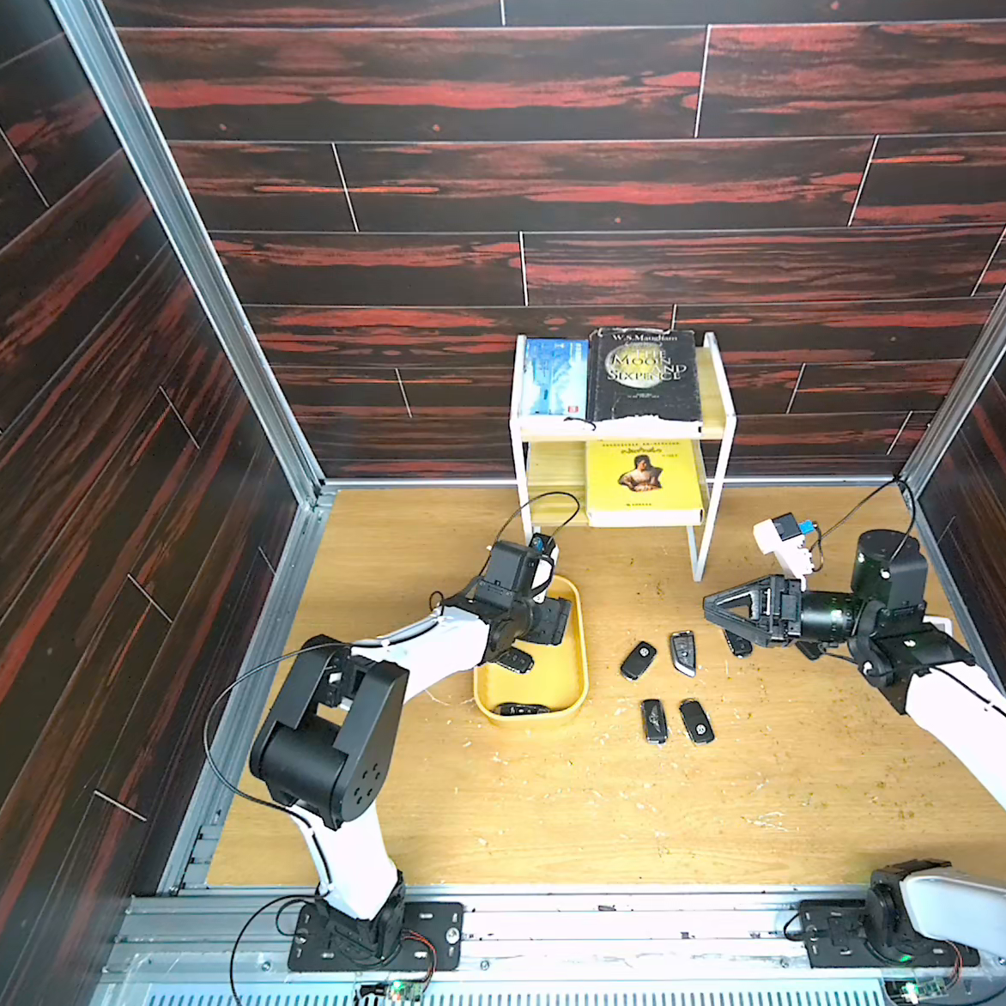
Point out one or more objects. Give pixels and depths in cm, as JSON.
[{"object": "yellow book", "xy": [629, 483], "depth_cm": 96.6}, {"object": "aluminium rail frame", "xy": [708, 942], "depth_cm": 76.6}, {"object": "blue book", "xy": [560, 392], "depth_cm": 86.3}]
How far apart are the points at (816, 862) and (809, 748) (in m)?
0.152
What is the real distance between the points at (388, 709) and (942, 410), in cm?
106.7
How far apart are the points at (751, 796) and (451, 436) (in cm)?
78.6
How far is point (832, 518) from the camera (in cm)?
71.4
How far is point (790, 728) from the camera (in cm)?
92.6
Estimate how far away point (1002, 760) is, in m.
0.493
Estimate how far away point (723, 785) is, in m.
0.874
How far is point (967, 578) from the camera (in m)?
1.093
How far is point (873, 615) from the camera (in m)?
0.634
